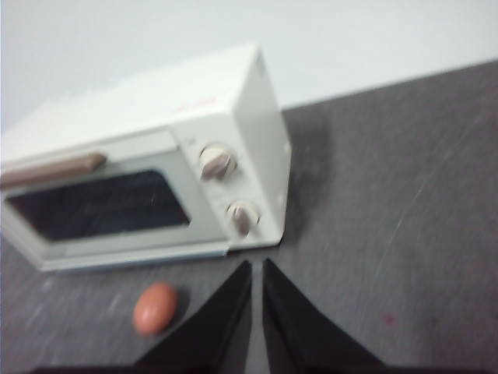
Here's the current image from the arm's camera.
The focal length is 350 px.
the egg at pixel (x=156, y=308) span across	1.7in
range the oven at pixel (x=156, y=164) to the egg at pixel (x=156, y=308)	6.1in
